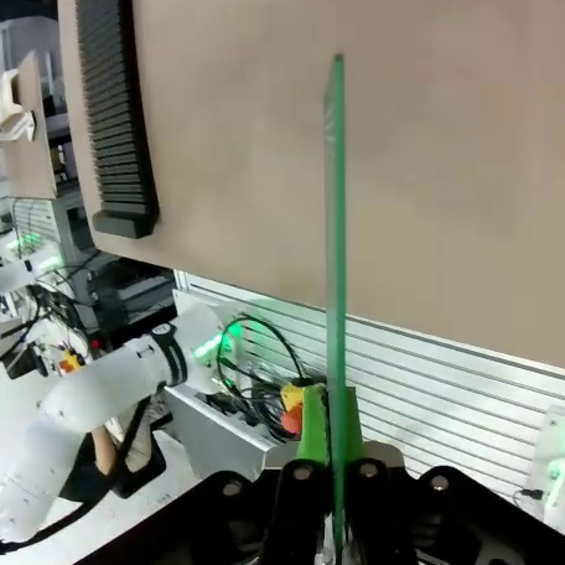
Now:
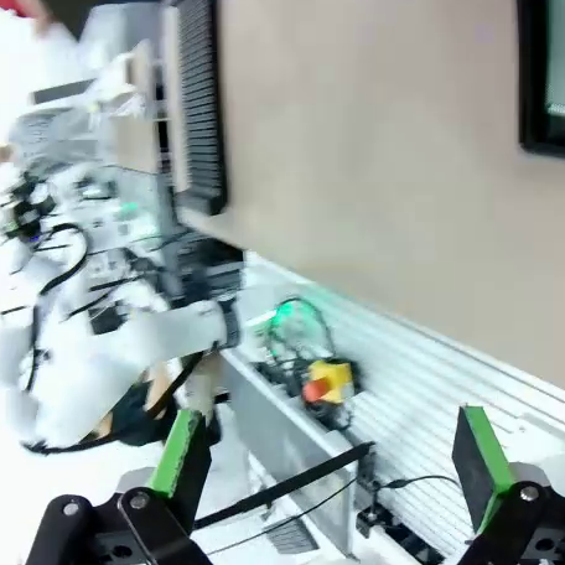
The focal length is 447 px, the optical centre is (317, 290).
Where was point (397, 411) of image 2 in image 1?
[389, 425]
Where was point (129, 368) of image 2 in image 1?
[72, 438]
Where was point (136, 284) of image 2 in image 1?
[47, 321]
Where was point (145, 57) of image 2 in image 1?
[33, 70]
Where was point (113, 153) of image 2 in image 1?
[6, 182]
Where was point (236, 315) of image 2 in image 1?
[178, 348]
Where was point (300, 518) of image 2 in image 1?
hidden
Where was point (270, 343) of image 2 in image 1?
[221, 372]
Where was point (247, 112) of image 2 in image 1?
[173, 105]
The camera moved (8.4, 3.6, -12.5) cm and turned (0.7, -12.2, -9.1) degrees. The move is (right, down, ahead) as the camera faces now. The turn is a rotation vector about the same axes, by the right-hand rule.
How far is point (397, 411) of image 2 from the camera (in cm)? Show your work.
Match in image 1: (389, 425)
Lens distortion: small
Corrected for the turn = (389, 425) rotated by (-0.7, 12.2, 9.1) degrees = (467, 457)
Parallax in x = 467 - 397 = 70 px
Pixels from centre = 467 - 317 = 150 px
Depth = (focal length × move right - pixels from centre × move ahead) / parallax = (447 × 8.4 - 150 × (-12.5)) / 70 = (3754.8 - (-1875)) / 70 = 5629.8 / 70 = 80.4 cm
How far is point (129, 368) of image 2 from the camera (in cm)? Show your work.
Match in image 1: (72, 438)
Lens distortion: too large to triangulate
Depth by eye ≈ 89.3 cm
